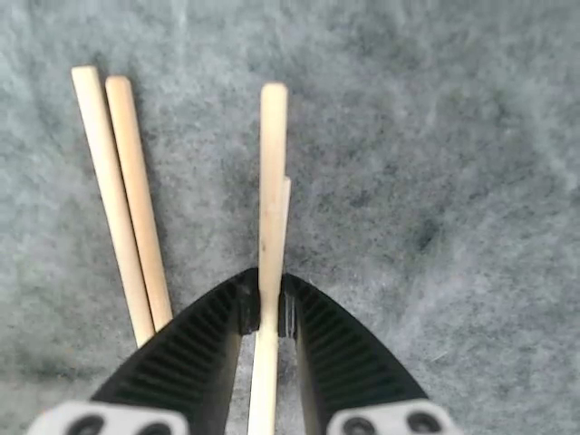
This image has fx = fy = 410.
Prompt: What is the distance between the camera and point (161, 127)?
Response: The depth is 110 mm.

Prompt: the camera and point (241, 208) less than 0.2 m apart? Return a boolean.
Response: True

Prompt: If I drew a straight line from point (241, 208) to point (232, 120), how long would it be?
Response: I'd say 25 mm.

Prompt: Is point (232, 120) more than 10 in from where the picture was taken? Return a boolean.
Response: False

